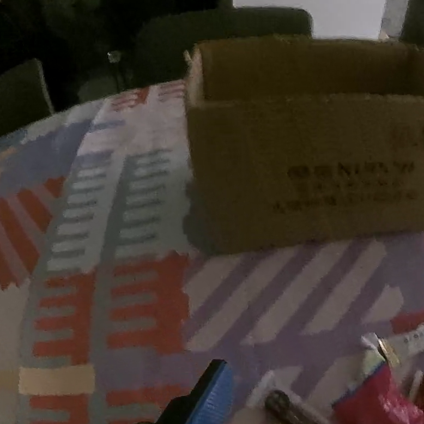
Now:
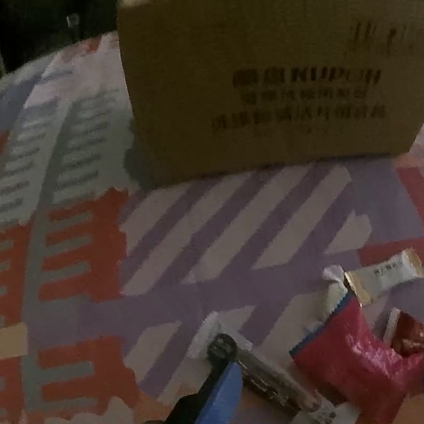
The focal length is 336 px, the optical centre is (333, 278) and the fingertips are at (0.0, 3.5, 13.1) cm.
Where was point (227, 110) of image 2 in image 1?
[282, 198]
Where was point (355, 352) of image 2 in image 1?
[385, 409]
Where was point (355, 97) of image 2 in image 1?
[392, 185]
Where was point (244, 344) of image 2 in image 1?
[294, 398]
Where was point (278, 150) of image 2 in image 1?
[323, 228]
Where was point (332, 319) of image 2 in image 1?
[368, 380]
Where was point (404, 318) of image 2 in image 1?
out of view
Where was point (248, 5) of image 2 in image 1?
[302, 112]
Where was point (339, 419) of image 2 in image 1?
out of view
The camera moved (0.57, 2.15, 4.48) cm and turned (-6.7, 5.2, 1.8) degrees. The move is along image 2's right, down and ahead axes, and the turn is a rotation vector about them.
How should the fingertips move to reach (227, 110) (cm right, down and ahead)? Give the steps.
Match in image 1: (282, 198)
Lens distortion: too large to triangulate
Estimated depth ≈ 19.4 cm
Right of the camera ≈ -7.0 cm
Down from the camera ≈ -11.1 cm
Offset = (right, down, depth) - fingertips = (-7.0, -11.1, 19.4) - (0.0, 3.5, 13.1) = (-7.0, -14.6, 6.3) cm
Between the fingers? no
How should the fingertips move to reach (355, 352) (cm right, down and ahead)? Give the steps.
Match in image 1: (385, 409)
Lens distortion: too large to triangulate
Estimated depth ≈ 17.5 cm
Right of the camera = (x - centre x) × depth / focal length = (355 - 333) × 17.5 / 336 = 1.1 cm
Down from the camera = (y - centre y) × depth / focal length = (352 - 278) × 17.5 / 336 = 3.9 cm
Offset = (right, down, depth) - fingertips = (1.1, 3.9, 17.5) - (0.0, 3.5, 13.1) = (1.1, 0.4, 4.4) cm
Between the fingers? no
